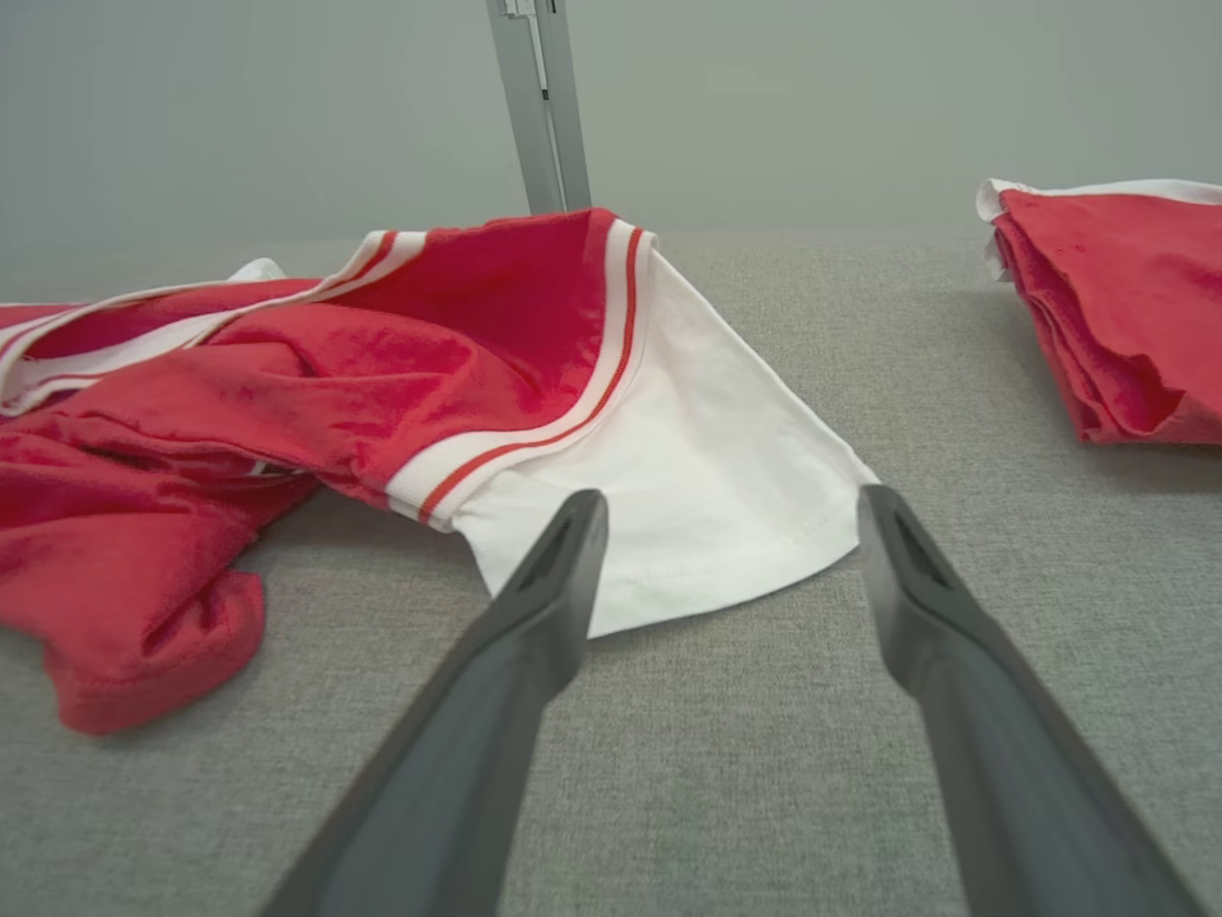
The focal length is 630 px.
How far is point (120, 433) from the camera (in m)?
0.17
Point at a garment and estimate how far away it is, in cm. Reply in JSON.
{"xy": [502, 371], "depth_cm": 22.2}
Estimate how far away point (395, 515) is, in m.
0.21
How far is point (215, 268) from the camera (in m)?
0.39
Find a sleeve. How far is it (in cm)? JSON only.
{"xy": [78, 539], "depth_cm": 16.0}
